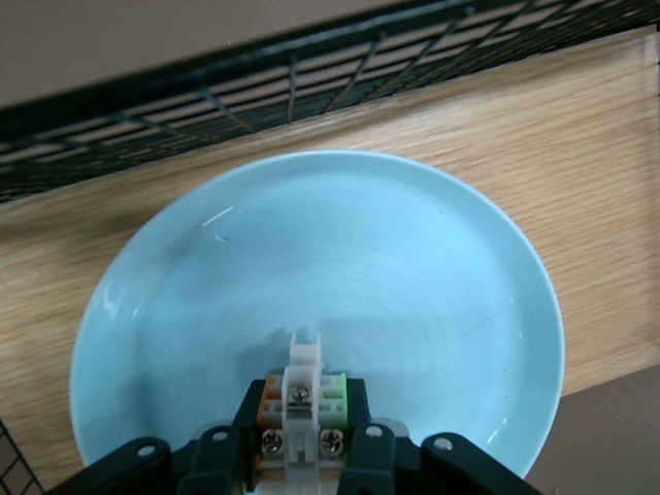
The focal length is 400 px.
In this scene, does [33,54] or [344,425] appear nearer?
[344,425]

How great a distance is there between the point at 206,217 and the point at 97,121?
74 mm

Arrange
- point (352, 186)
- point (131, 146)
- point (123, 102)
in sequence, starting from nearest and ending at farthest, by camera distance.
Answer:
point (123, 102) → point (131, 146) → point (352, 186)

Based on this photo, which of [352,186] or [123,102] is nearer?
[123,102]

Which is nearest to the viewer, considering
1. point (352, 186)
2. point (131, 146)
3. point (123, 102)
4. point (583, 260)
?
point (123, 102)

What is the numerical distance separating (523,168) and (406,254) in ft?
0.195

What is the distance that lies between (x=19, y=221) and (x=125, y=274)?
1.79 inches

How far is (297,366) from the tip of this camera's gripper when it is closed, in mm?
37

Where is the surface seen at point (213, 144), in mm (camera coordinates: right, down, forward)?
(-43, -38, 143)

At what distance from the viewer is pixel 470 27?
0.075m

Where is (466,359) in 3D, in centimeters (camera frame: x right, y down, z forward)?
(5.7, 4.6, 17.1)

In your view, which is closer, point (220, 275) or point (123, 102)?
point (123, 102)

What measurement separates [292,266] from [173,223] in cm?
4.5

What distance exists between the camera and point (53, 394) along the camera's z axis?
0.514 ft

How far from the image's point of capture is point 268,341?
0.159 m

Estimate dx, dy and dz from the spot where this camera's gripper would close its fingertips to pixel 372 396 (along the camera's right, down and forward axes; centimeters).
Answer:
(2.7, -0.1, 0.5)

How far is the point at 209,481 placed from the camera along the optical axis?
0.294ft

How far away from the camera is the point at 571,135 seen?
161 millimetres

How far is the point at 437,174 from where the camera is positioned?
0.463ft

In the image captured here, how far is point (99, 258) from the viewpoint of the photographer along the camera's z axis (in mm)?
147

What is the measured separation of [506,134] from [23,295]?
19.4 cm

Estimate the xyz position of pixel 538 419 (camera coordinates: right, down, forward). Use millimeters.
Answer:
(87, 71, 168)

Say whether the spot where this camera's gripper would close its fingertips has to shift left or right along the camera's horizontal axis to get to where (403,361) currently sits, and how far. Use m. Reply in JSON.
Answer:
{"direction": "right", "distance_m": 0.040}

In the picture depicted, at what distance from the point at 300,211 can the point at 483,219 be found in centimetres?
6.9

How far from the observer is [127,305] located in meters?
0.141

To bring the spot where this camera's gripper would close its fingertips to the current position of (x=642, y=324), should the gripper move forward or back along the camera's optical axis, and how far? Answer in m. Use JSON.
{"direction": "forward", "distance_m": 0.022}

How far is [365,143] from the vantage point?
0.494 ft
